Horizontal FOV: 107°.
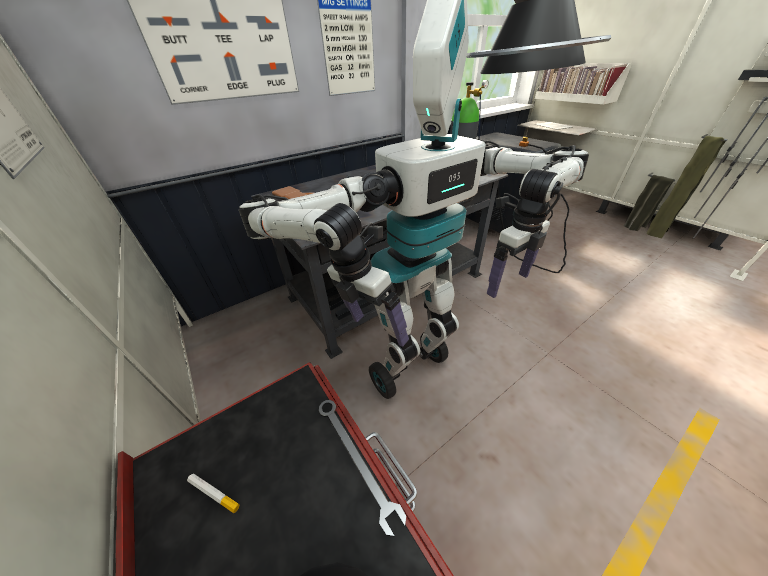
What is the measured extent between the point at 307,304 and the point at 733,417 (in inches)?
96.50

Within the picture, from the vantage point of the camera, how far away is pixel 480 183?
5.980 feet

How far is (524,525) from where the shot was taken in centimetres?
116.9

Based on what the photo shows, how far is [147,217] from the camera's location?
1.663m

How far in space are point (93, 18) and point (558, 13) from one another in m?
1.825

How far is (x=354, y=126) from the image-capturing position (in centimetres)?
212.3

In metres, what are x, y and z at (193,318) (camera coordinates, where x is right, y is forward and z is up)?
(-1.430, 2.137, -0.229)

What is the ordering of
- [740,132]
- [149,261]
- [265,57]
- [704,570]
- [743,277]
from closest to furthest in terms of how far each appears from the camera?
[704,570]
[265,57]
[149,261]
[740,132]
[743,277]

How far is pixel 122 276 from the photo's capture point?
116.5cm

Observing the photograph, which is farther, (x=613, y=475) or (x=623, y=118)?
(x=623, y=118)

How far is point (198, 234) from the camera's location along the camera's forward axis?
1.863m

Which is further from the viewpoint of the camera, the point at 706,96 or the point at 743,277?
the point at 743,277

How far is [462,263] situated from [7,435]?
2.244 metres

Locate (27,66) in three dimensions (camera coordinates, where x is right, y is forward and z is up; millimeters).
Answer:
(-1488, 1188, 925)

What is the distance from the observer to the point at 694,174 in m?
2.259

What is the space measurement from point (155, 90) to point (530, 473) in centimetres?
260.4

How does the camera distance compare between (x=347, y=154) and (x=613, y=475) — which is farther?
(x=347, y=154)

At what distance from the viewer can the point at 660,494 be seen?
123.3cm

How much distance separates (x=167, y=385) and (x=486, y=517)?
1.399 meters

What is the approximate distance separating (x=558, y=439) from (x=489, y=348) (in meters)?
0.599

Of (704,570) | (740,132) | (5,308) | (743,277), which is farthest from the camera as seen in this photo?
(743,277)

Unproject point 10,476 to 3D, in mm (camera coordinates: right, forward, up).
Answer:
(-518, 395, -262)

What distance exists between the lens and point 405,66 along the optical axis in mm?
2071
